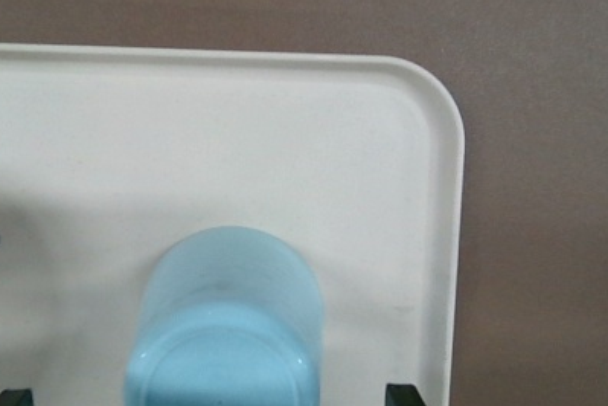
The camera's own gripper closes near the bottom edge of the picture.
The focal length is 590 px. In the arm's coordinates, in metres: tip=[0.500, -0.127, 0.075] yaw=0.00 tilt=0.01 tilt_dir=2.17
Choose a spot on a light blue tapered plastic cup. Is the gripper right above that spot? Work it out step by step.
Light blue tapered plastic cup: at (223, 359)
Going straight down, the gripper lands at: (213, 398)
Gap right in the picture ~ 0.003 m
Gap up in the picture ~ 0.016 m
Picture right, in the arm's axes = (cos(yaw), sin(yaw)) = (cos(0.00), sin(0.00)) = (1.000, 0.000)
Picture up, in the arm's axes = (-sin(yaw), cos(yaw)) = (0.000, 1.000)
Move = gap right * picture right + gap up * picture up = 0.003 * (1.000, 0.000) + 0.016 * (0.000, 1.000) = (0.003, 0.016) m
New position = tip + move = (0.500, -0.127) + (0.003, 0.016) = (0.503, -0.111) m
Distance to move = sqrt(0.003**2 + 0.016**2) = 0.016 m
Lined up (within 0.02 m)? 0.016 < 0.02, so yes
